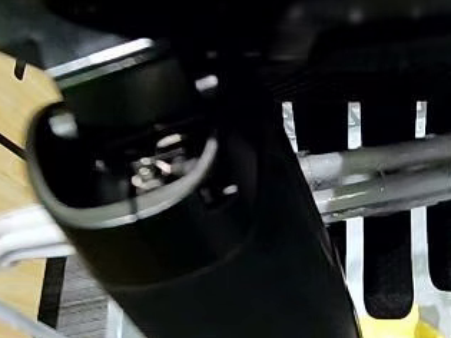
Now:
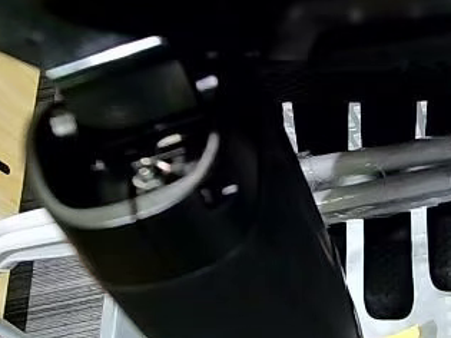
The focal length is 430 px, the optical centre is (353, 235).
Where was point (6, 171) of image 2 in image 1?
hidden
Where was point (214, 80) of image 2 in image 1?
on the gripper
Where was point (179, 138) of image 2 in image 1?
on the gripper
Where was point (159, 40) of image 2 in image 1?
on the gripper
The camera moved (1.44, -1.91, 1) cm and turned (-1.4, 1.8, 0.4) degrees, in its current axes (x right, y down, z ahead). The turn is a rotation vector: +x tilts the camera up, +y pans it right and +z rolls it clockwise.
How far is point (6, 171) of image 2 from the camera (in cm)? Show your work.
Match in image 1: hidden, so can't triangulate
Depth by eye: about 68.9 cm
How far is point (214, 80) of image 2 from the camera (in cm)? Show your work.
Match in image 1: it moves with the camera, so can't triangulate
Depth by eye: about 5.4 cm
